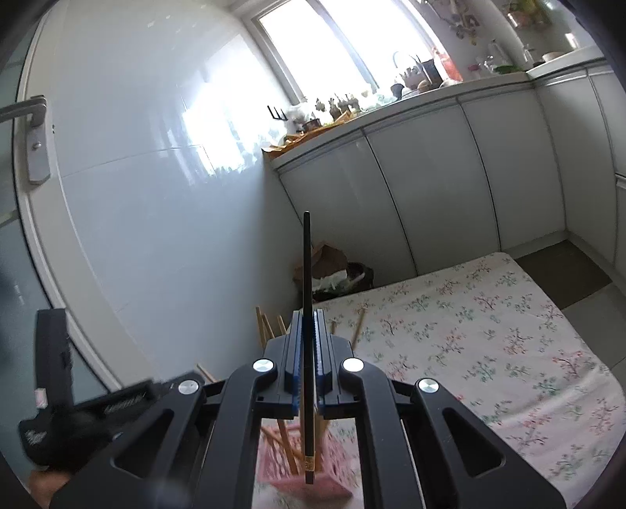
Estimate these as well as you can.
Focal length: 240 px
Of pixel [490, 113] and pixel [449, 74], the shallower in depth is pixel [490, 113].
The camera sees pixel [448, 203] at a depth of 78.7 cm.
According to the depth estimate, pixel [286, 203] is 98.2 cm from the camera.
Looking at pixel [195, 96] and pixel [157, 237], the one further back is pixel [195, 96].
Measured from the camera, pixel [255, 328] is 64.8 cm away.
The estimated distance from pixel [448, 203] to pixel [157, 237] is 93.6 cm.
